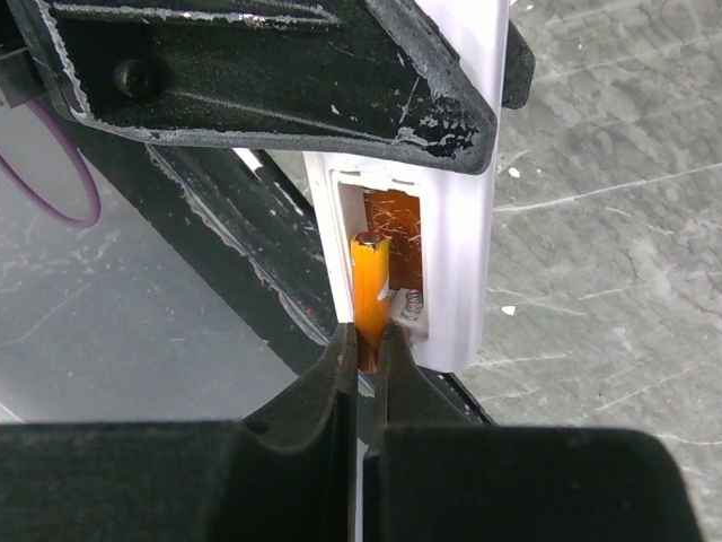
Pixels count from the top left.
The Euclidean distance from the surface at (139, 24) to the surface at (328, 206) measures 0.055 m.
From the look of it, the surface at (442, 38) is 0.084 m from the camera.
The estimated distance from the surface at (166, 399) to the surface at (442, 38) is 0.520 m.
Of the surface at (543, 233) and the surface at (328, 206), the one with the larger depth is the surface at (543, 233).
